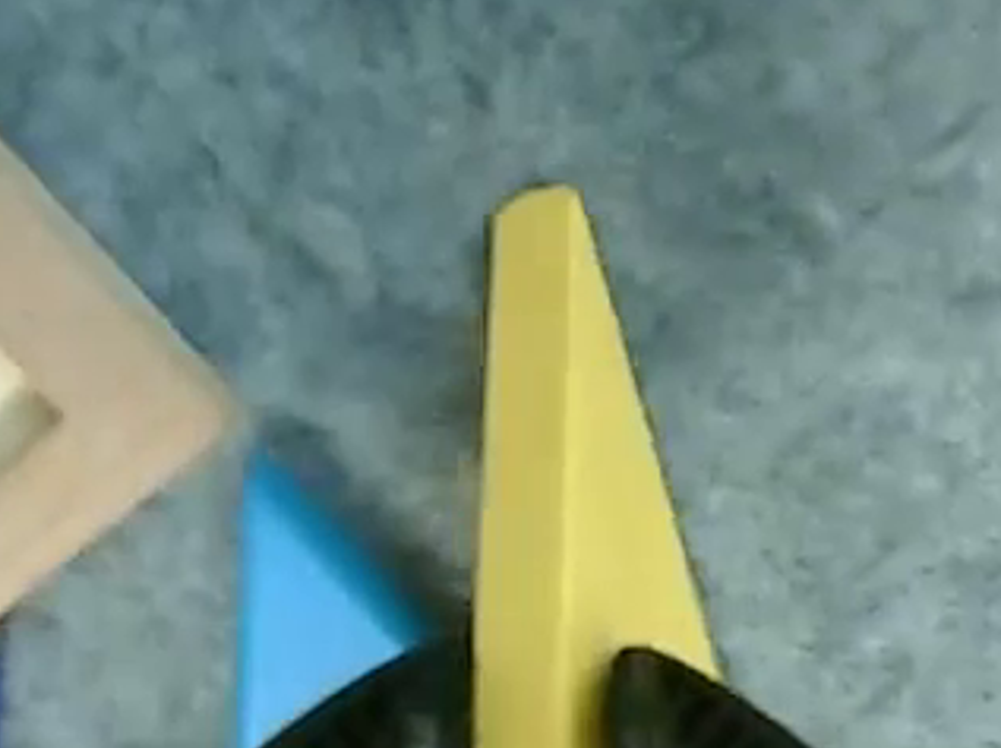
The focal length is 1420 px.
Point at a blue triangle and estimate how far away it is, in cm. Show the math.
Location: (326, 620)
Opposite edges: (241, 604), (412, 604)
Apparent span = 412 - 241 = 171 px
Physical span ≈ 1.6 cm
Distance from the camera = focal length * physical span / apparent span = 1420 * 1.6 / 171 = 13.3 cm
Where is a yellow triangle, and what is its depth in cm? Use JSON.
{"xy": [588, 582], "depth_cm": 12.2}
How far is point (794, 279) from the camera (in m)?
0.140
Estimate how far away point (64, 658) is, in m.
0.140
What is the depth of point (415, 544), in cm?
14.2
